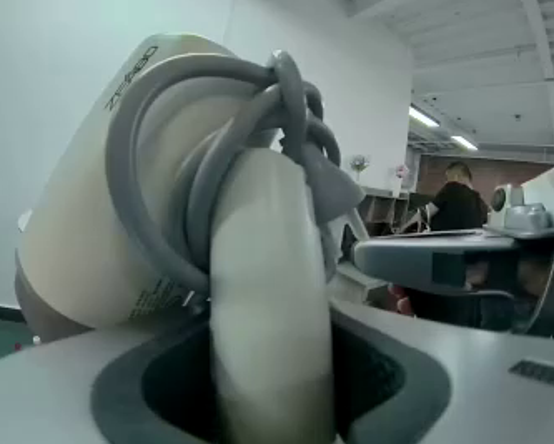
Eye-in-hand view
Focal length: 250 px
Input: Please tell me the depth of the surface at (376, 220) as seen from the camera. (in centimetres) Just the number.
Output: 199
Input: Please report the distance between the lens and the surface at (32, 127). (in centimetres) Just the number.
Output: 82
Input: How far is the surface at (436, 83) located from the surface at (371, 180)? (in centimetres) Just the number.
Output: 192
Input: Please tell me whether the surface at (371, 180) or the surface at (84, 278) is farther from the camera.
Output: surface at (371, 180)
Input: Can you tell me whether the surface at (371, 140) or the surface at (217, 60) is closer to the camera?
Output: surface at (217, 60)
